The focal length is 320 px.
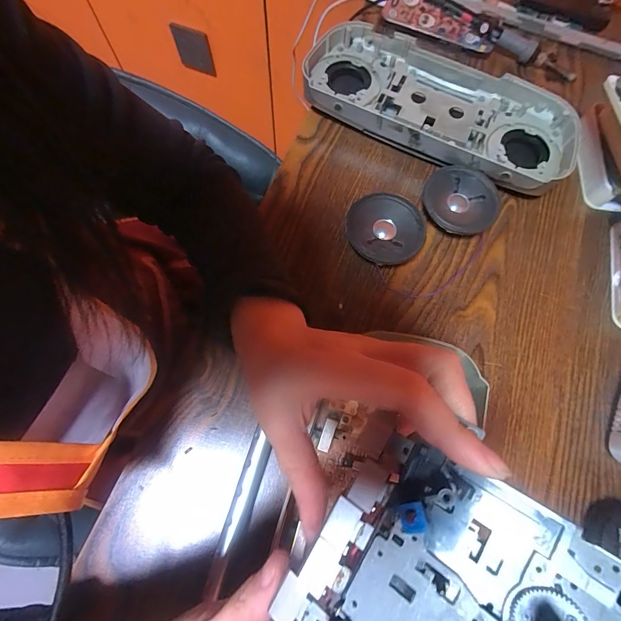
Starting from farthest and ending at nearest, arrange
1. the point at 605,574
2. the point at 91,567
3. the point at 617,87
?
1. the point at 617,87
2. the point at 91,567
3. the point at 605,574

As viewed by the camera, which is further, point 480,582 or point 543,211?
point 543,211

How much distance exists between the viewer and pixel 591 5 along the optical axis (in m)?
0.387

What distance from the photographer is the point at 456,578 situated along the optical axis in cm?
10.1

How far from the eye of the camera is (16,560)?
39.4cm

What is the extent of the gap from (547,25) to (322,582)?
575 millimetres

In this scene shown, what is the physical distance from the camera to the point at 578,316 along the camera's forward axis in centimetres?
30.0

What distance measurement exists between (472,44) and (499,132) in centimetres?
14.3

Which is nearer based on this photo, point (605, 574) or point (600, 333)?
point (605, 574)

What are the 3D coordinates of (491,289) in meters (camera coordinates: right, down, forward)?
(0.172, -0.019, 0.307)

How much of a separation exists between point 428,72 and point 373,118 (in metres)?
0.107

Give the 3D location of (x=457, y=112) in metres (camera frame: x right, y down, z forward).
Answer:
(0.147, -0.198, 0.325)

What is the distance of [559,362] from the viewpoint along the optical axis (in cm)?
29.0

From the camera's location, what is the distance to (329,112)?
1.134 feet

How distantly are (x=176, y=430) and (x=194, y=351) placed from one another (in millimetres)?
68

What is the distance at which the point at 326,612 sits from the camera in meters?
0.116

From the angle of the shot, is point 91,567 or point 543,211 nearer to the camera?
point 91,567

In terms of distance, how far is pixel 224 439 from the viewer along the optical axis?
0.266 m

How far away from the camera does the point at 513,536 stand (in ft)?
0.333

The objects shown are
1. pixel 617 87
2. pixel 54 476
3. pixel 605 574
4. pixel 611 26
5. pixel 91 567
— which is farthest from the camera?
pixel 611 26

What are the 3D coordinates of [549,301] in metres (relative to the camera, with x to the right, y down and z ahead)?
(0.225, -0.008, 0.304)

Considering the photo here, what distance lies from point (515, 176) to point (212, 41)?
867 millimetres

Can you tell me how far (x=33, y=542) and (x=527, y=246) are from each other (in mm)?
665
